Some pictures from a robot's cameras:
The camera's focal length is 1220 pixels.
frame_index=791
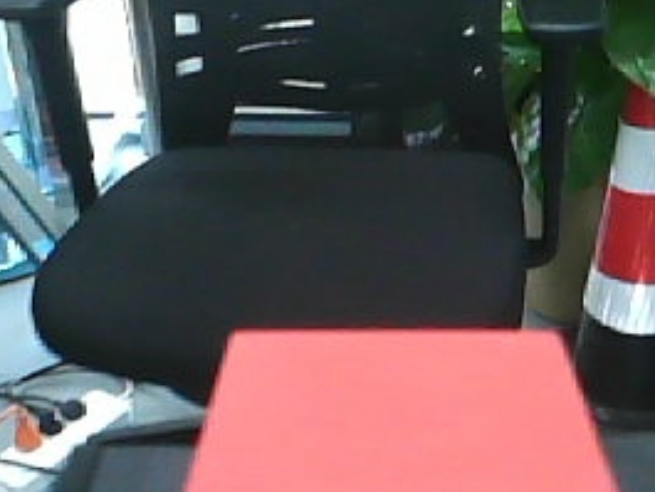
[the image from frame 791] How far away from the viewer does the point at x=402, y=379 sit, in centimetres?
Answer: The distance from the camera to the point at x=402, y=379 is 9.7 cm.
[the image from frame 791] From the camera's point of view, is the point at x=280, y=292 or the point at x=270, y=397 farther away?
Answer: Ranking the point at x=270, y=397 and the point at x=280, y=292 by depth, the farther comes out as the point at x=280, y=292.
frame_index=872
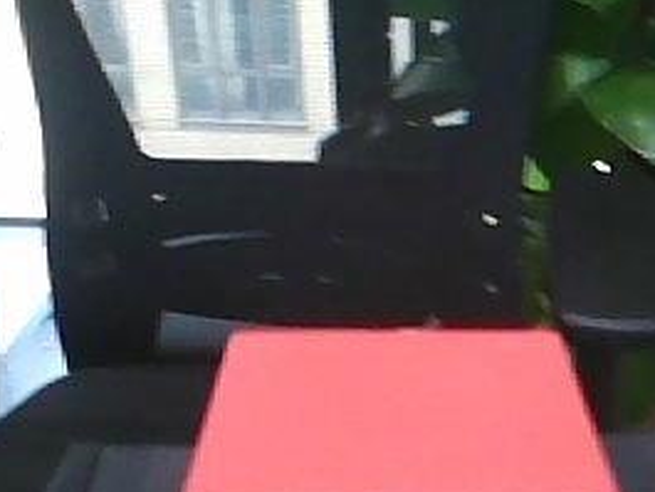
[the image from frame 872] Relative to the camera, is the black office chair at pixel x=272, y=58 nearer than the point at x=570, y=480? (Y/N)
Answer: N
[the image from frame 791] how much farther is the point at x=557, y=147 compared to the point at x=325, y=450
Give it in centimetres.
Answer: The depth of the point at x=557, y=147 exceeds that of the point at x=325, y=450 by 121.7 cm.
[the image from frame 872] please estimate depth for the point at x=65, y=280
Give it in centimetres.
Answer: Along the camera's viewing axis, the point at x=65, y=280 is 116.5 cm out.
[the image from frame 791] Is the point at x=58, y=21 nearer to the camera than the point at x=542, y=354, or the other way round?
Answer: Of the point at x=542, y=354 and the point at x=58, y=21, the lower depth value goes to the point at x=542, y=354.
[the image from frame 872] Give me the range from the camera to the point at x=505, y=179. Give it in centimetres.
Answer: The point at x=505, y=179 lies at roughly 106.8 cm from the camera.
